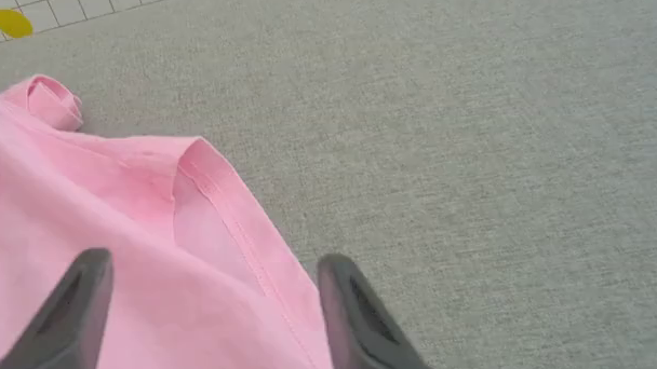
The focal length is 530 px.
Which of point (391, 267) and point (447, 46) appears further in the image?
point (447, 46)

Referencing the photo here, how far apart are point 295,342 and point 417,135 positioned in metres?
0.113

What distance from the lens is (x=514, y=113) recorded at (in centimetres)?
25.4

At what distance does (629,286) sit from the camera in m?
0.196

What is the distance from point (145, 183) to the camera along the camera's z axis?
0.689 feet

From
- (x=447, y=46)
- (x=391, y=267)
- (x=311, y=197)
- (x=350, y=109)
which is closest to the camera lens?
(x=391, y=267)

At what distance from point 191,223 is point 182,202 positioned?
0.011m

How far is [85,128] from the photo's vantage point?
0.886ft

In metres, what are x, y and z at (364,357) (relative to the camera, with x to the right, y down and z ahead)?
(0.005, 0.027, 0.084)

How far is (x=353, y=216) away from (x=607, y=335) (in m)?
0.088

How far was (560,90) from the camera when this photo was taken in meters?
0.264

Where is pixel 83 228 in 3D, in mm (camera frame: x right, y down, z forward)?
(-91, 16, 189)

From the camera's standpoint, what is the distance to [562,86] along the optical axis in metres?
0.265

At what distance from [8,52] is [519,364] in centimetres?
37.1

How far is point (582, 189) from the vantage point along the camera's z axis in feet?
0.735

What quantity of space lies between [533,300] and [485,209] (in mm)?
39

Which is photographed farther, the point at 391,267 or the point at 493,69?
the point at 493,69

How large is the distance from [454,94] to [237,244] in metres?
0.126

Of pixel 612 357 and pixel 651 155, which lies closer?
pixel 612 357

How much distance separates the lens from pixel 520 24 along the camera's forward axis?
0.303m

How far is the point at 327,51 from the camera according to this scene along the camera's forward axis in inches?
11.80

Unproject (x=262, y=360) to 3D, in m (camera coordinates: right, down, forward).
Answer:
(-0.020, 0.057, 0.169)

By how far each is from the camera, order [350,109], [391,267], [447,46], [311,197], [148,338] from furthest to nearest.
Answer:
[447,46], [350,109], [311,197], [391,267], [148,338]
